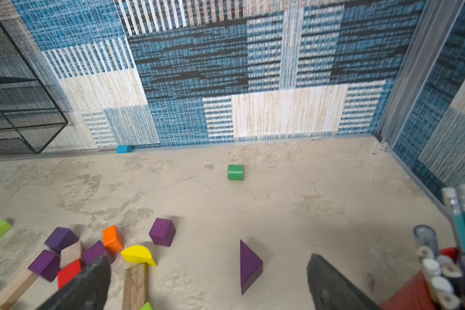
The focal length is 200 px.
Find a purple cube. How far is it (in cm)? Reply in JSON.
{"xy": [162, 233], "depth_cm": 31.5}
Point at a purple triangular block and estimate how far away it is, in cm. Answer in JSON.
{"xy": [251, 262], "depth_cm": 26.2}
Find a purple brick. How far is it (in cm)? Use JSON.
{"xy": [63, 237], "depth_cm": 33.6}
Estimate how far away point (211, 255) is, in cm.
30.8
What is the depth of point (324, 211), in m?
0.333
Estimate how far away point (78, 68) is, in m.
0.477
